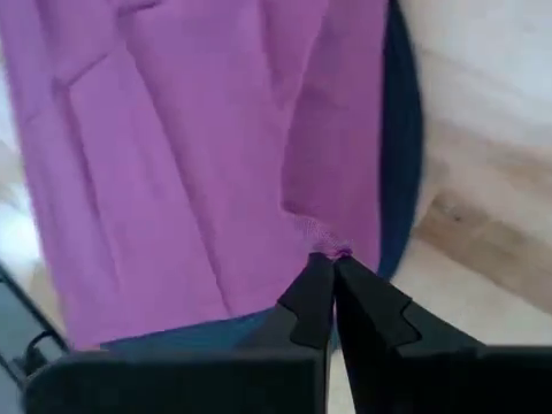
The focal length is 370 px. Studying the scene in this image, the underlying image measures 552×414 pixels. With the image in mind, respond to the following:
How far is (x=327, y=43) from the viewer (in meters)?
0.180

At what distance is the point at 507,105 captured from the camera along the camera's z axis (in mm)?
161

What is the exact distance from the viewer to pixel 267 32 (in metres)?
0.189

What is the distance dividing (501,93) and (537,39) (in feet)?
0.082

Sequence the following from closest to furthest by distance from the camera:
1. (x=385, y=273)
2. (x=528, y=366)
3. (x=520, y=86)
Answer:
1. (x=528, y=366)
2. (x=520, y=86)
3. (x=385, y=273)

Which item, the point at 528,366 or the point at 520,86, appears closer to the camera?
the point at 528,366

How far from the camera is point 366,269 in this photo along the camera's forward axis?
0.298 feet

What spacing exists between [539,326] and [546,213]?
0.052 m

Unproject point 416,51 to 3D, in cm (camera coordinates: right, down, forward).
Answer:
(7.0, -7.8, 18.1)

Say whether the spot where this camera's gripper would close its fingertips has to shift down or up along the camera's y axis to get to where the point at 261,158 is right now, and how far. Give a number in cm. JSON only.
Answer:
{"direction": "up", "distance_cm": 4.5}

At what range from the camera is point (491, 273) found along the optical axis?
0.561ft

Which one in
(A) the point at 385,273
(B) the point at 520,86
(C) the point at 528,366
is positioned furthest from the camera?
(A) the point at 385,273

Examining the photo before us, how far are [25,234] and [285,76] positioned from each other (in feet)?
1.243

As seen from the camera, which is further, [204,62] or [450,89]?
[204,62]

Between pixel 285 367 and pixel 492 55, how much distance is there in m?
0.182

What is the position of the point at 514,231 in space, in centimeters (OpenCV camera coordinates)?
(11.0, 1.1, 16.4)

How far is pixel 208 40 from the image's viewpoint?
20.7 cm

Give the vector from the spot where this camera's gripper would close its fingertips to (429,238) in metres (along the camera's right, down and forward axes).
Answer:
(0.061, -0.002, 0.078)

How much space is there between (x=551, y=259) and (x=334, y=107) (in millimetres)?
121

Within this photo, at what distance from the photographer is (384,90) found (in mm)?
183

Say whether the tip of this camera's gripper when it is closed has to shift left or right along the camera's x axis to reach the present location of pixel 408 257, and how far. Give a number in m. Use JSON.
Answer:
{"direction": "right", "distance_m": 0.053}

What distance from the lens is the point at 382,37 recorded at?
180mm

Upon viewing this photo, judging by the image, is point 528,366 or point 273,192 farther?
point 273,192

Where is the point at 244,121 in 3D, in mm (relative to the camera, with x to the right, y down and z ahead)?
(-17, -46, 204)

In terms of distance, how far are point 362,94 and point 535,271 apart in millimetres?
115

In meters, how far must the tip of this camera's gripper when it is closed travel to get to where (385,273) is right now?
0.096

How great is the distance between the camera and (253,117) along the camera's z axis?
0.201 meters
